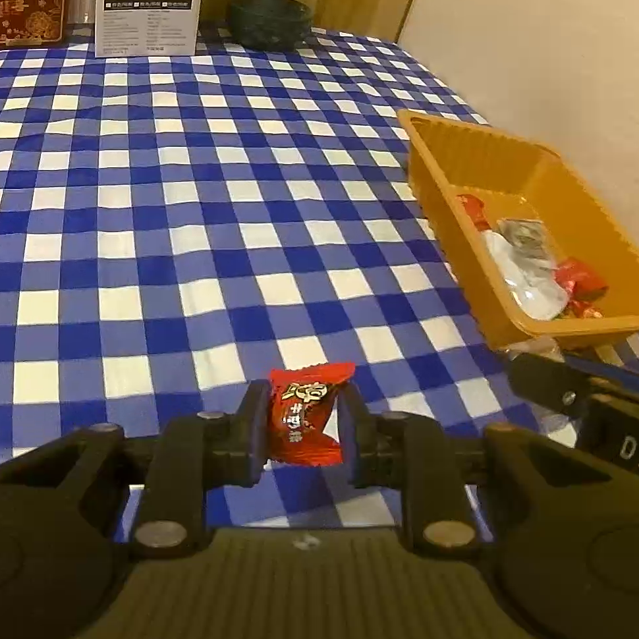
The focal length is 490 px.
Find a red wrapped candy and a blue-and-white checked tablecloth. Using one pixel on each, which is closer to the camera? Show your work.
Red wrapped candy: pixel (307, 414), depth ~ 13.8 cm
Blue-and-white checked tablecloth: pixel (88, 226), depth ~ 34.3 cm
Comparison: 13.8 < 34.3
Closer: red wrapped candy
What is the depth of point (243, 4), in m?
0.602
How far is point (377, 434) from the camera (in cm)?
10.2
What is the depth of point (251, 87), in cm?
55.7
